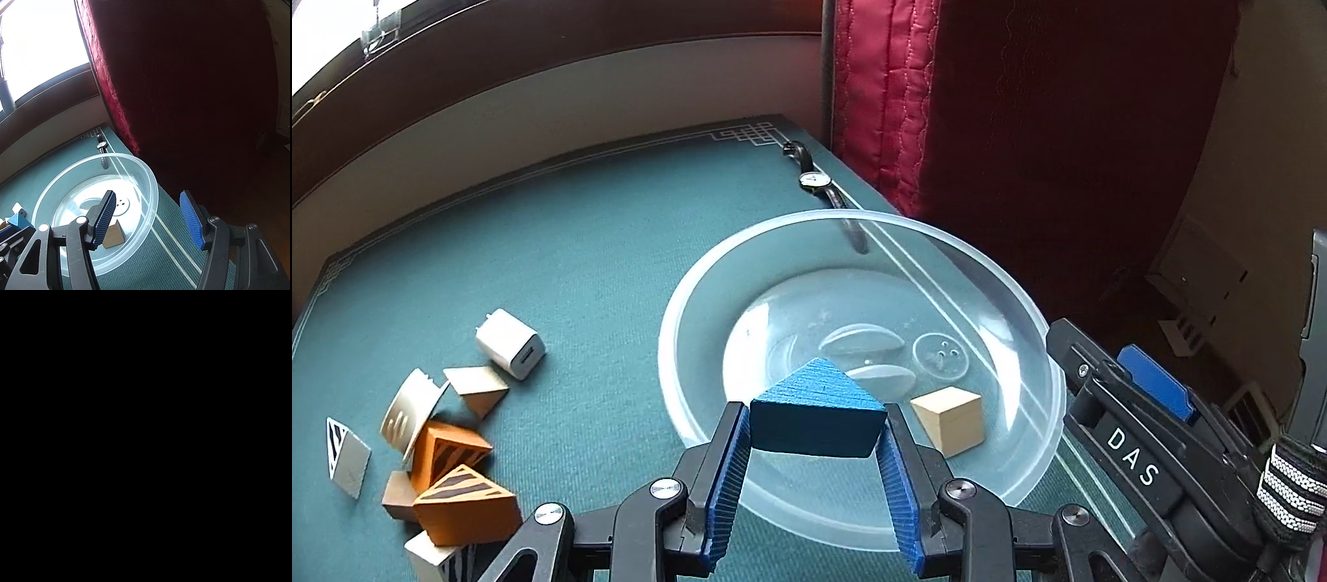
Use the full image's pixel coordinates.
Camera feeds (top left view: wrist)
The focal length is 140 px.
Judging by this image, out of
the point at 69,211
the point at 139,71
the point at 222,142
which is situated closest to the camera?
the point at 69,211

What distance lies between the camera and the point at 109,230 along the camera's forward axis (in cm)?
14.3

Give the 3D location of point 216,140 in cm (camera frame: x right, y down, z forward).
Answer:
(24.9, -1.9, 43.4)

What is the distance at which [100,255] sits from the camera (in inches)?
4.99

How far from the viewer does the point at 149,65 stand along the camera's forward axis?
27.5cm

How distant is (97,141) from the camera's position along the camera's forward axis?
41.3cm

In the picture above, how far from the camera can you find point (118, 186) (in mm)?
229

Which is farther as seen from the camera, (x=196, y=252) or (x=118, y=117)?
(x=118, y=117)

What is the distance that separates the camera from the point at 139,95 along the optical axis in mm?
296

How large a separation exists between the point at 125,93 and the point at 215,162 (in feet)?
1.34

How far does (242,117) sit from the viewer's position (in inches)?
18.61

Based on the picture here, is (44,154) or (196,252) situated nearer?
(196,252)

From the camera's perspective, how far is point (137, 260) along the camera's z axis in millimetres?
117

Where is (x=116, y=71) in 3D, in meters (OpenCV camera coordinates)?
(-0.062, -0.159, 0.264)

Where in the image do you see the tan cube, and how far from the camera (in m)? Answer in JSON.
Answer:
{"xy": [114, 233], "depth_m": 0.142}

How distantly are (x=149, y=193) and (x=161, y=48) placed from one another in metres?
0.31

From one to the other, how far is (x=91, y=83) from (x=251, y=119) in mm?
739

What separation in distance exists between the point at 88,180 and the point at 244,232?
0.28 m
